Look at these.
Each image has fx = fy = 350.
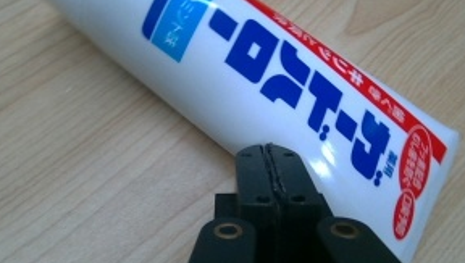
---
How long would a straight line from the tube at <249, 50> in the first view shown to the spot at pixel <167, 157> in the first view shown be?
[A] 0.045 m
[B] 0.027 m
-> A
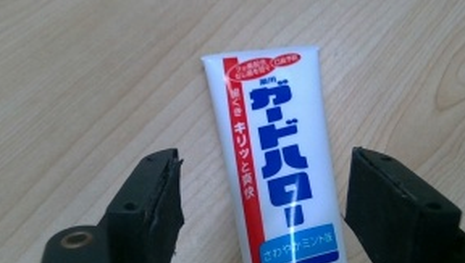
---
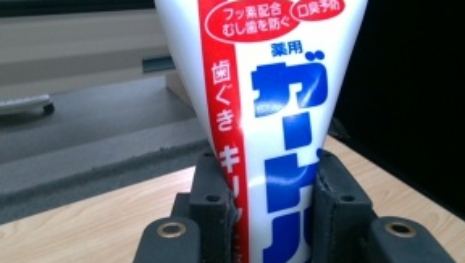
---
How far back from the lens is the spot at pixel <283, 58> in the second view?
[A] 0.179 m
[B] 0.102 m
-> A
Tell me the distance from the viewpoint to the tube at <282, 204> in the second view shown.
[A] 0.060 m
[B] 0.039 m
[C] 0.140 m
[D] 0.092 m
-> C
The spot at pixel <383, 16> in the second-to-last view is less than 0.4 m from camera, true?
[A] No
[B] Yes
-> B
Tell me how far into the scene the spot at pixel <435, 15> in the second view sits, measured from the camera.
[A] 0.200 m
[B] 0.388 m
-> A
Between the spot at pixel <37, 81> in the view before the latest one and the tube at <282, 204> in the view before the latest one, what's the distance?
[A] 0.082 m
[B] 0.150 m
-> B
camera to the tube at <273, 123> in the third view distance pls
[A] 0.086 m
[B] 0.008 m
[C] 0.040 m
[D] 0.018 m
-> A
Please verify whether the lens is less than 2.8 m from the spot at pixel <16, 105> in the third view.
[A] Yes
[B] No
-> A
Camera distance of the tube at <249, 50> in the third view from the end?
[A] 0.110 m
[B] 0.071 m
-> A
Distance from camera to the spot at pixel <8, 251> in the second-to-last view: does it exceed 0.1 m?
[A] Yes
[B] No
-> A
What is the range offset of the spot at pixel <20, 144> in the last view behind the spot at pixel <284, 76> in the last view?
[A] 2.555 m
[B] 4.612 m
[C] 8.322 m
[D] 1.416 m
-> D
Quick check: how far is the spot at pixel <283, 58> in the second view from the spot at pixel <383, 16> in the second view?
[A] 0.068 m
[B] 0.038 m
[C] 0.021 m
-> A
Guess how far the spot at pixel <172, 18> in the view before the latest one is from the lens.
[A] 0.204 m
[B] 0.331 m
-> A
